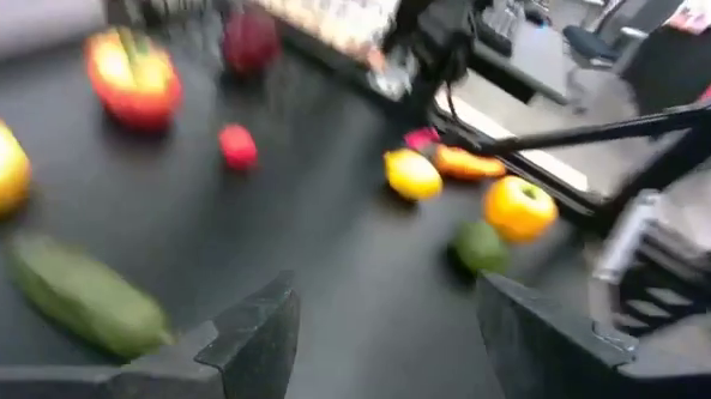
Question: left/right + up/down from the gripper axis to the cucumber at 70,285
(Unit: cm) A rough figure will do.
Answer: Left: 20 centimetres, then down: 7 centimetres.

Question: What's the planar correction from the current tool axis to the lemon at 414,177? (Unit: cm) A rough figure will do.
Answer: Right: 6 centimetres, then down: 6 centimetres.

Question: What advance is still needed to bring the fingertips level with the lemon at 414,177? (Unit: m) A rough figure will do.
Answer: Approximately 0.37 metres.

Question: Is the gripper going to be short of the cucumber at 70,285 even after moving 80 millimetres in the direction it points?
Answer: Yes.

